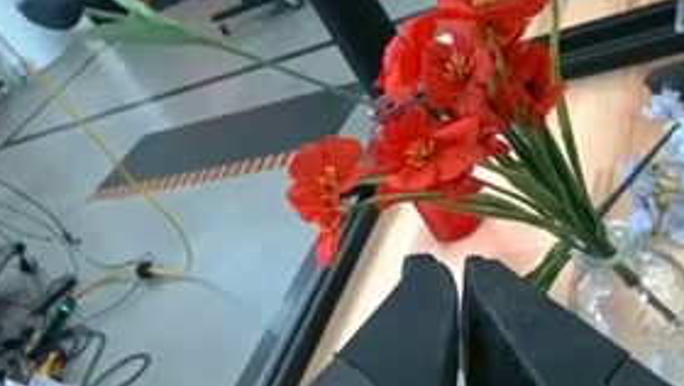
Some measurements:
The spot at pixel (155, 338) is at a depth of 2.591 m.
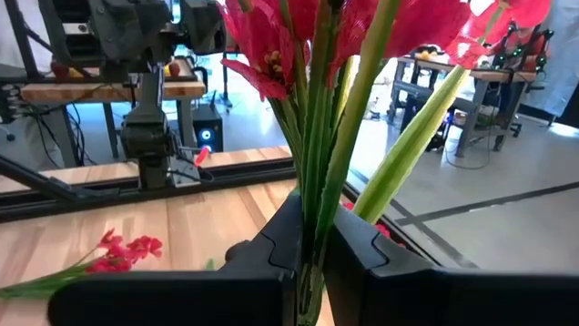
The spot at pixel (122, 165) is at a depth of 0.684 m.
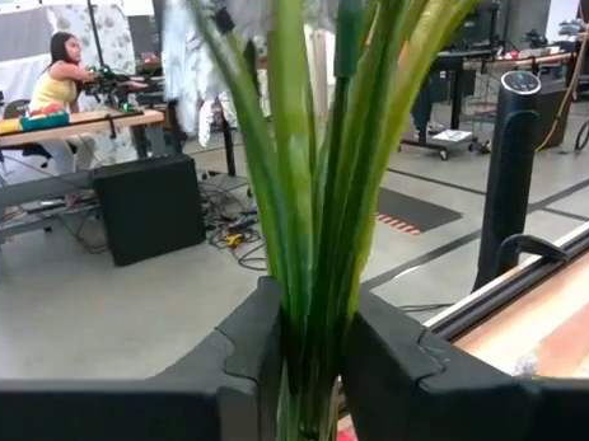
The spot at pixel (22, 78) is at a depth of 3.224 m.
